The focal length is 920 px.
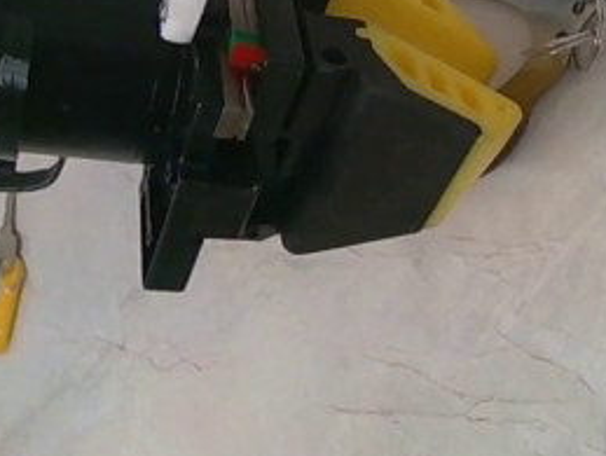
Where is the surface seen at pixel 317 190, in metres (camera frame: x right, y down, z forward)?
(0.003, -0.009, 0.222)

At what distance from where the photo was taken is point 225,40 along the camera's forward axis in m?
0.192

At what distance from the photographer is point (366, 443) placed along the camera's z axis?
0.296m

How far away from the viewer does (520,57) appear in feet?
0.881

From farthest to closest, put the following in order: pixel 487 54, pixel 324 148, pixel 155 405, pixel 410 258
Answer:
pixel 155 405
pixel 410 258
pixel 487 54
pixel 324 148

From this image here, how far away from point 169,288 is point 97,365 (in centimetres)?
19.7

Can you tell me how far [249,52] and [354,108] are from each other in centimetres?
2.8

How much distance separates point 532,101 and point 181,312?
169mm

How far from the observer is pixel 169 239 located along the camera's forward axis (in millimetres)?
207

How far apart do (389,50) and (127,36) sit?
61mm

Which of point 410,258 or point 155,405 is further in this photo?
point 155,405

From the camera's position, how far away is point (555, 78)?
0.260 meters

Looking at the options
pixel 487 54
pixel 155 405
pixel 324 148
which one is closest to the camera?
pixel 324 148

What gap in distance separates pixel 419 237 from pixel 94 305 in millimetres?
179

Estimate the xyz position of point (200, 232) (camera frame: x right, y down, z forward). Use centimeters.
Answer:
(-2.3, 0.1, 20.7)

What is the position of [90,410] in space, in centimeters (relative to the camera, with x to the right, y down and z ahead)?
(-9.0, 7.6, 40.4)

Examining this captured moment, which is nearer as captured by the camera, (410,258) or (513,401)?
(513,401)

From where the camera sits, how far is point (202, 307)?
35.9 centimetres

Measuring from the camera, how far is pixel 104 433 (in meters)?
0.395

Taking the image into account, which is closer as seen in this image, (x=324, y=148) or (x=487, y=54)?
(x=324, y=148)

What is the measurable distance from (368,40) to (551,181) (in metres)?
0.078

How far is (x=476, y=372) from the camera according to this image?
0.886 ft

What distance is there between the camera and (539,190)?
0.261 metres
